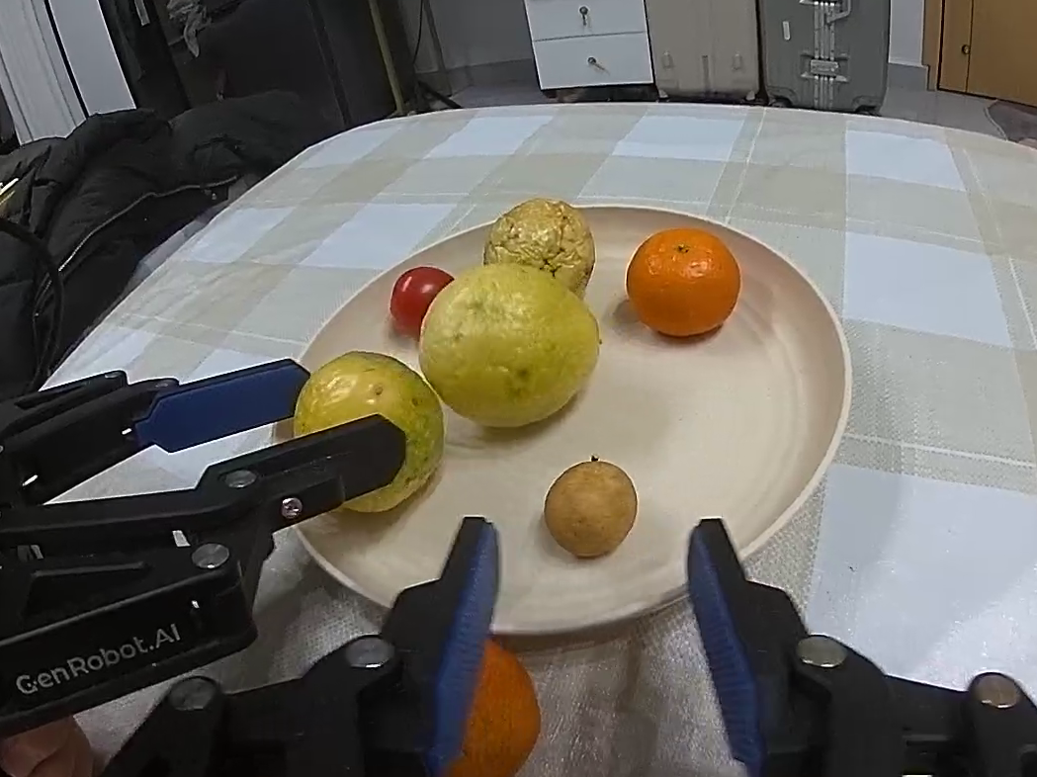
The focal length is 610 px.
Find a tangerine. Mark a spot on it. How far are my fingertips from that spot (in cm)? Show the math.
Where the fingertips would meet: at (596, 555), depth ≈ 12.9 cm
Tangerine: at (681, 283), depth ≈ 22.8 cm
Ahead = object depth - fingertip depth = 22.8 - 12.9 = 9.9 cm
Right of the fingertips ≈ 3.3 cm
Down from the fingertips ≈ -7.7 cm
Distance = sqrt(ahead^2 + right^2 + down^2) = sqrt(9.9^2 + 3.3^2 + (-7.7)^2) = 13.0 cm
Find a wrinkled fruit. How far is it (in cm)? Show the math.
Location: (540, 241)
Edge pixels: (493, 222), (595, 257)
Apparent size = sqrt((595 - 493)^2 + (257 - 222)^2) = 108 px
Actual size ≈ 4.5 cm
Depth = focal length * actual size / apparent size = 610 * 4.5 / 108 = 25.4 cm
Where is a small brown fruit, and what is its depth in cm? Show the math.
Location: (589, 508)
Edge pixels: (556, 543), (626, 474)
Apparent size = sqrt((626 - 556)^2 + (543 - 474)^2) = 98 px
Actual size ≈ 2.9 cm
Depth = focal length * actual size / apparent size = 610 * 2.9 / 98 = 18.1 cm
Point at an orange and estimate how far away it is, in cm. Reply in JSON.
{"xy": [490, 731], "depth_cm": 11.9}
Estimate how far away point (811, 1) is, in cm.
157.3
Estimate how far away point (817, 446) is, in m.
0.178
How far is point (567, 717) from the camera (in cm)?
14.6
